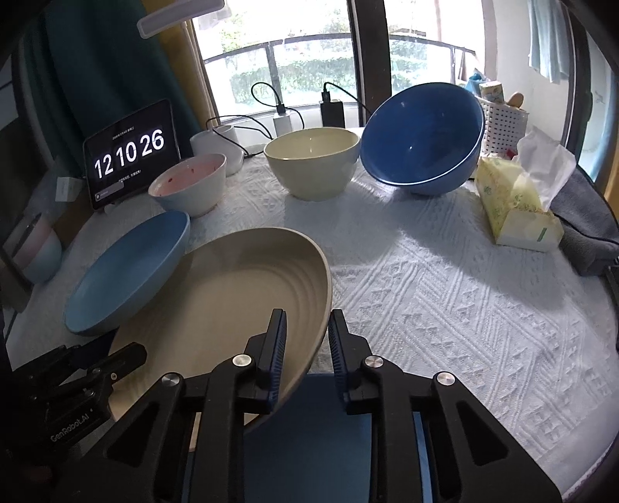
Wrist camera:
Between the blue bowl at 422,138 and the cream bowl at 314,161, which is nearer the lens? cream bowl
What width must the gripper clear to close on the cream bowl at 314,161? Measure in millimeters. 100
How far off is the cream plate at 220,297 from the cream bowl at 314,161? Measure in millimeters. 163
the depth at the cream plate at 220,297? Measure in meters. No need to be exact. 0.19
